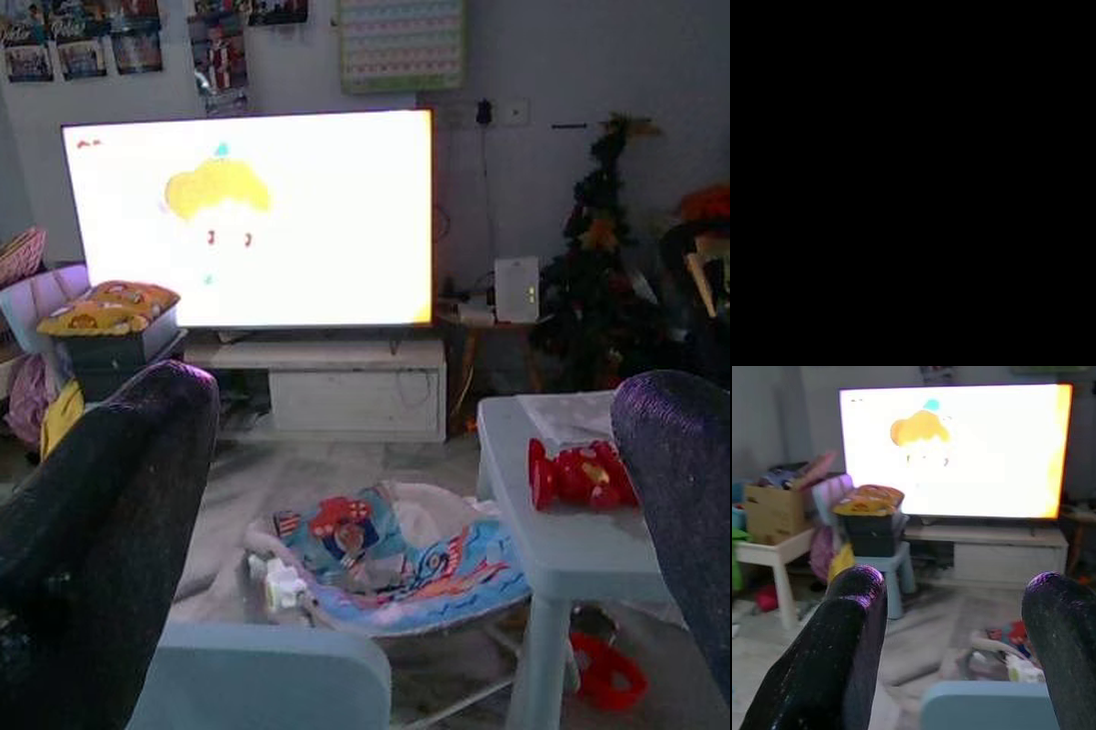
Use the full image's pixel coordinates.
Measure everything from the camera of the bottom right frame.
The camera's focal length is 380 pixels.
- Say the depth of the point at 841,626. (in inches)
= 2.7
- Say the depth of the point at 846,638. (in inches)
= 2.6
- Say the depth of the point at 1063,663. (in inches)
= 2.9
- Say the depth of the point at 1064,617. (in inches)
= 3.1
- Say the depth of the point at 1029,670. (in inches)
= 35.7
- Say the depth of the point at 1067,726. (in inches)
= 2.8
